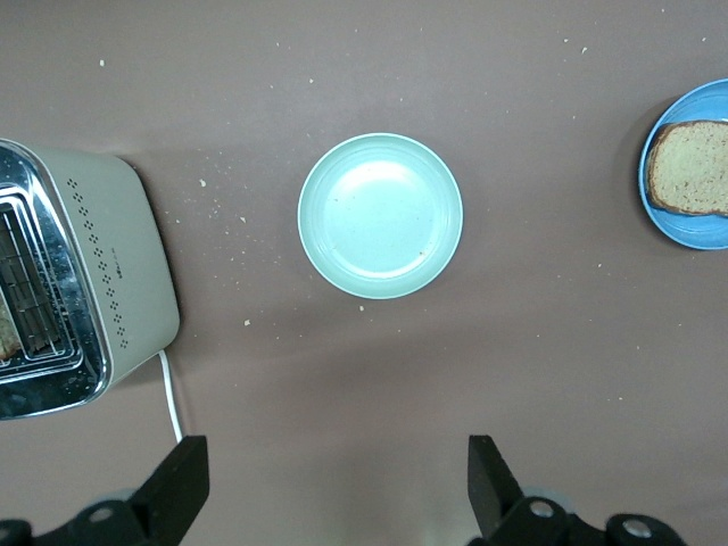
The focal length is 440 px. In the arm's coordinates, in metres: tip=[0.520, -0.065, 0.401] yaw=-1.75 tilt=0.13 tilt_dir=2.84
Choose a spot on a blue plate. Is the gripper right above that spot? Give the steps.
Blue plate: at (380, 205)
Spot straight below the gripper: (364, 257)
Offset right in the image ≈ 0.021 m
Offset up in the image ≈ 0.065 m
Image right, in the arm's axes = (cos(yaw), sin(yaw)) = (cos(-1.75), sin(-1.75)) = (-0.178, -0.984)
Image up, in the arm's axes = (-sin(yaw), cos(yaw)) = (0.984, -0.178)
Move = offset right × image right + offset up × image up = 0.021 × (-0.178, -0.984) + 0.065 × (0.984, -0.178) = (0.060, -0.032) m
Goal = tip + move = (0.520, -0.065) + (0.060, -0.032) = (0.580, -0.097) m
Length of the move = √(0.060² + (-0.032)²) = 0.068 m
Lined up (within 0.02 m)? 0.068 ≥ 0.02, so no
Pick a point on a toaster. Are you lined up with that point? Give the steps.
Toaster: at (89, 304)
Spot straight below the gripper: (364, 257)
Offset right in the image ≈ -0.244 m
Offset up in the image ≈ -0.008 m
Image right, in the arm's axes = (cos(yaw), sin(yaw)) = (cos(-1.75), sin(-1.75)) = (-0.178, -0.984)
Image up, in the arm's axes = (-sin(yaw), cos(yaw)) = (0.984, -0.178)
Move = offset right × image right + offset up × image up = -0.244 × (-0.178, -0.984) + (-0.008) × (0.984, -0.178) = (0.036, 0.242) m
Goal = tip + move = (0.520, -0.065) + (0.036, 0.242) = (0.556, 0.177) m
Length of the move = √(0.036² + 0.242²) = 0.245 m
Lined up (within 0.02 m)? 0.245 ≥ 0.02, so no
